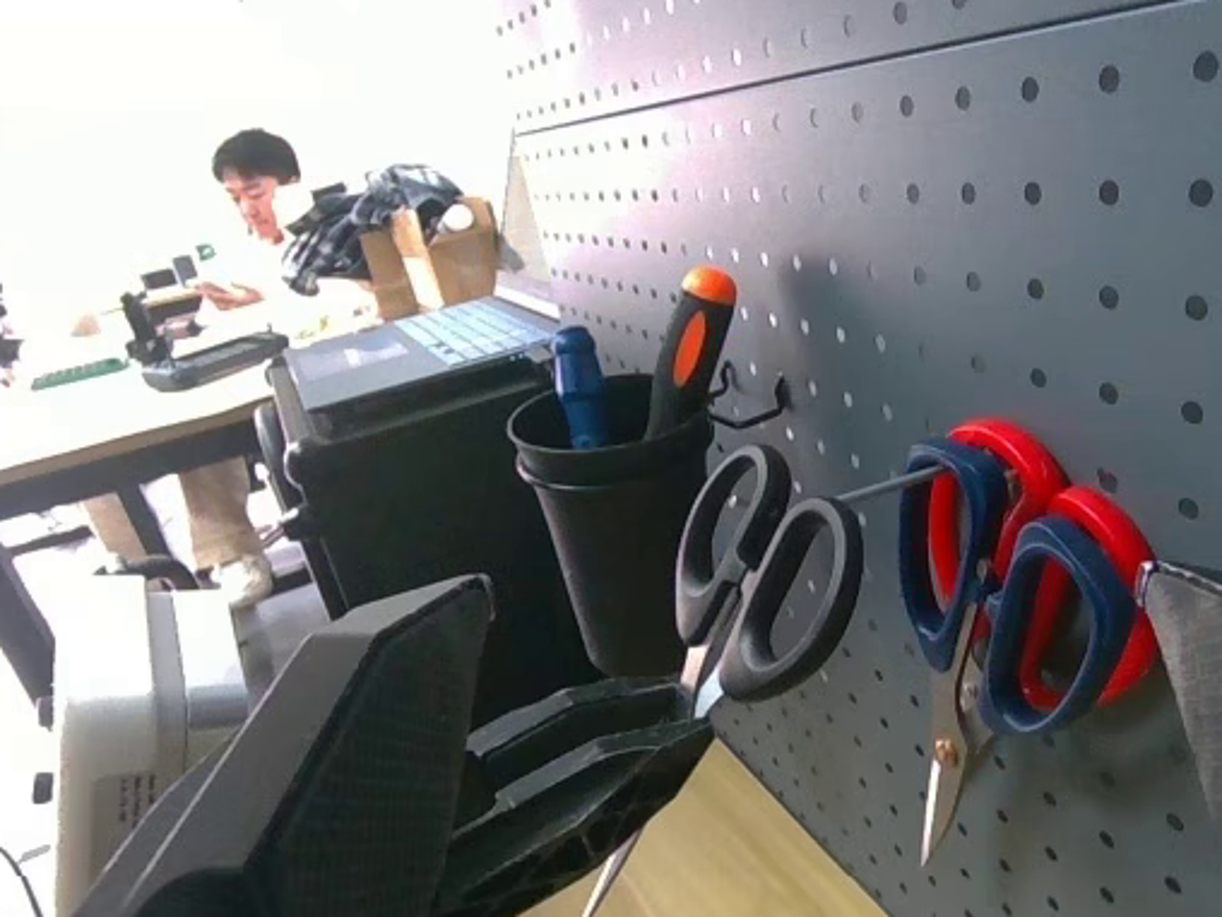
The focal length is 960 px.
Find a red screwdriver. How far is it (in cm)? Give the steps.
Position in the image: (703, 316)
Edge pixels: (667, 430), (714, 271)
Size in the image = sqrt((714 - 667)^2 + (430 - 271)^2) = 166 px
Real size: about 7.0 cm
Depth = focal length * real size / size in the image = 960 * 7.0 / 166 = 40.5 cm
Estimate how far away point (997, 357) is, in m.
0.274
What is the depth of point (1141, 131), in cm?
20.8
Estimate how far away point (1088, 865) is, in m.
0.311
